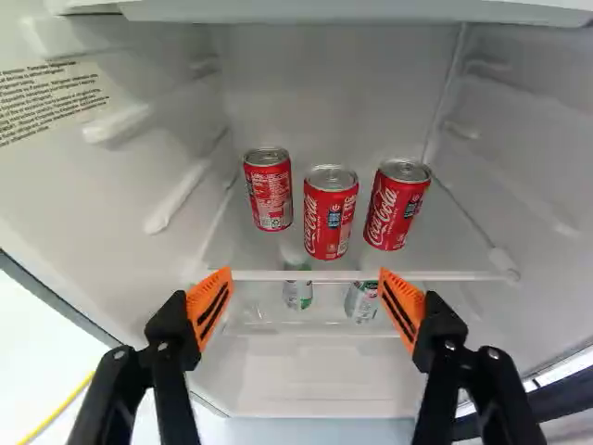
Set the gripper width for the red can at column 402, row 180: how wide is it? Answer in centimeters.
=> 5.4 centimeters
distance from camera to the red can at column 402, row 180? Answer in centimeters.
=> 22.4 centimeters
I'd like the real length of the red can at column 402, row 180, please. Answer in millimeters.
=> 111 millimeters
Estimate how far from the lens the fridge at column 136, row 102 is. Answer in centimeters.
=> 18.6 centimeters
